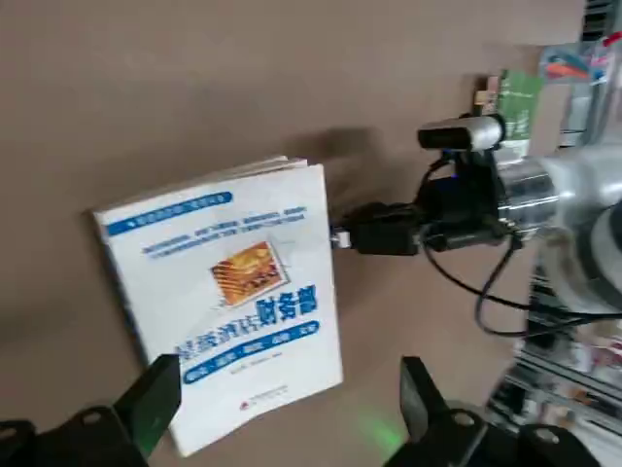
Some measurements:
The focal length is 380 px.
the book at (221, 260) measured width: 18.1 cm.
